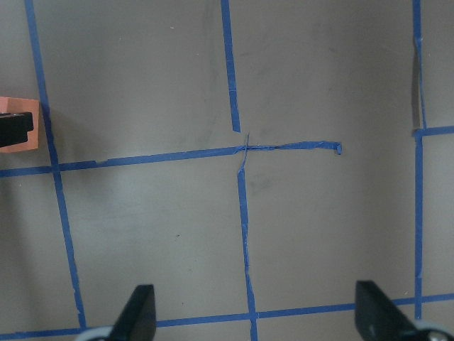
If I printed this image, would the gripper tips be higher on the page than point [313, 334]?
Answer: yes
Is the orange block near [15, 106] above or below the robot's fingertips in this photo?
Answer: above
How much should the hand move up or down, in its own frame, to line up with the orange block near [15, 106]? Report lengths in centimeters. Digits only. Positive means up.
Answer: 11.0
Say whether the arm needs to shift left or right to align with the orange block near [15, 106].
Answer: left
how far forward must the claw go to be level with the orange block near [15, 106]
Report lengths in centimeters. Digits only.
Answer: 22.6
